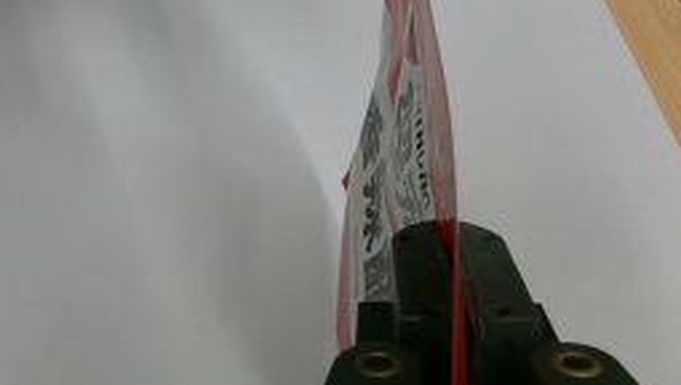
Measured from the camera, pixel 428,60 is 10.1 cm away.
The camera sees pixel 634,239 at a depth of 35.0 cm.
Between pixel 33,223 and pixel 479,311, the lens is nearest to pixel 479,311.
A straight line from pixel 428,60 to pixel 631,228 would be 30.7 cm long.
